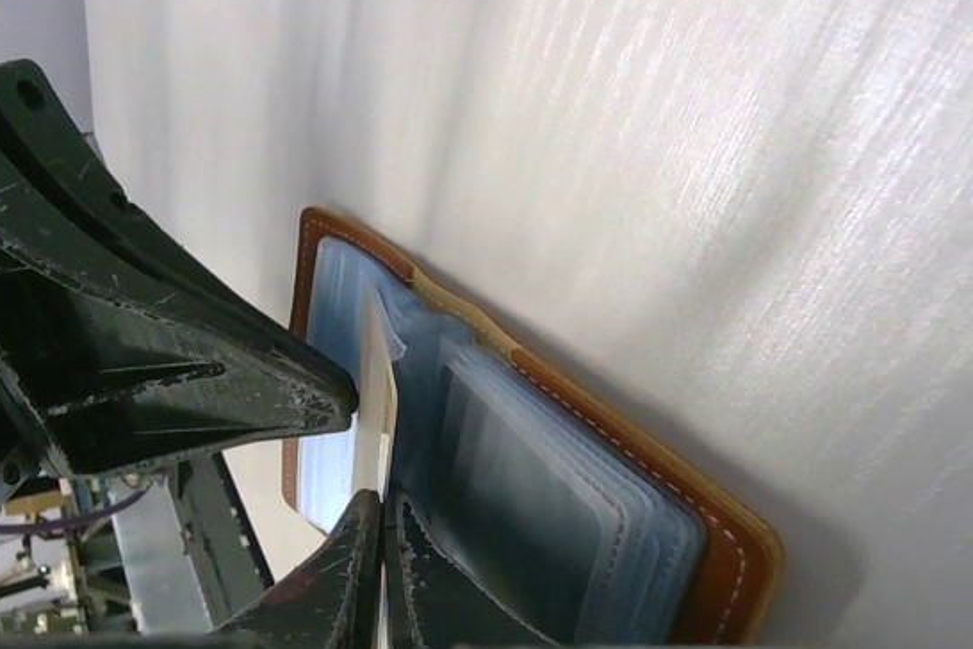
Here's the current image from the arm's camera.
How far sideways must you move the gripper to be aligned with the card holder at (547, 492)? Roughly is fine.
1 inch to the right.
